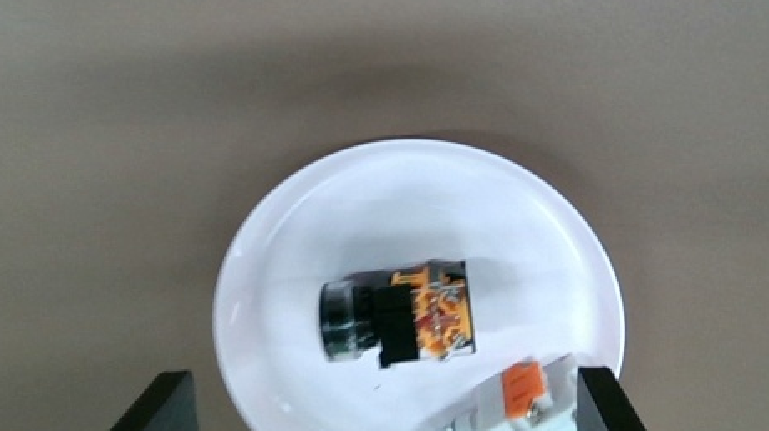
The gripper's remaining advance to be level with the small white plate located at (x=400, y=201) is 0.130 m.
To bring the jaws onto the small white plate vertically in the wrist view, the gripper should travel 0.019 m up.
